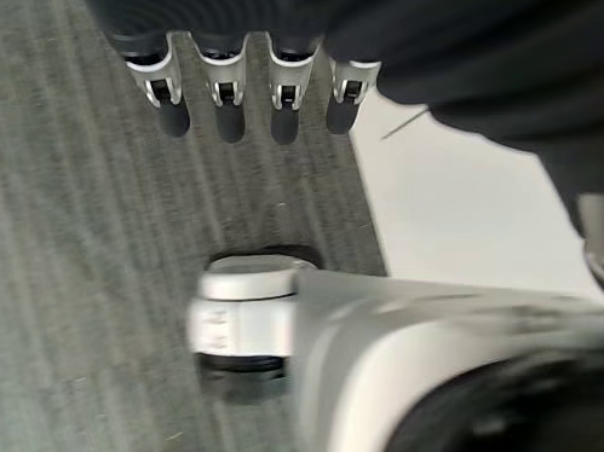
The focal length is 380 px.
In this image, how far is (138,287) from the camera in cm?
60.4

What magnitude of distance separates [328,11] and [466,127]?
0.152 feet

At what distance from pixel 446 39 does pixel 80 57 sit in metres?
0.701

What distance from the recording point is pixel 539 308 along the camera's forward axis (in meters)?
0.151

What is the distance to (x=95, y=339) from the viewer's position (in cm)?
59.4

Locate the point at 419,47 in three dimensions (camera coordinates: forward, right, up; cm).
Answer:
(6.8, 2.1, 3.2)

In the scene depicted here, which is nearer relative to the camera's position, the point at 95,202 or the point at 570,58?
the point at 570,58

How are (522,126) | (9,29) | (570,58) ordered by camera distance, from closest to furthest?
(570,58)
(522,126)
(9,29)

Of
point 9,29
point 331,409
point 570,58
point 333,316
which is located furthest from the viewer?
point 9,29

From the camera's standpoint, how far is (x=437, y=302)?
19.0 centimetres

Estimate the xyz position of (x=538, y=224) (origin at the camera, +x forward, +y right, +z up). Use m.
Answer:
(0.334, 0.202, 0.002)

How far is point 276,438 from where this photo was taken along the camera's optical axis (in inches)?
24.85

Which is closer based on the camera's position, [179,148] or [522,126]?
[522,126]

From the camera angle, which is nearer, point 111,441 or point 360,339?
point 360,339

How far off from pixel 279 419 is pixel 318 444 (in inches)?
19.91

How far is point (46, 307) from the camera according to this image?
0.585 meters

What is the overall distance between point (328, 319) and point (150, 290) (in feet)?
1.482

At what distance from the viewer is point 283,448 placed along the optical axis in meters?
0.633

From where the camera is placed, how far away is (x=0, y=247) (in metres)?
0.577

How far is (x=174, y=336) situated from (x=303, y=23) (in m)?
0.620

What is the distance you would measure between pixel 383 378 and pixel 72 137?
62.9 cm

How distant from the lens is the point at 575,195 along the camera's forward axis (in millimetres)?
124

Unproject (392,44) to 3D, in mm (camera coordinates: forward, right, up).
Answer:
(68, 16, 32)
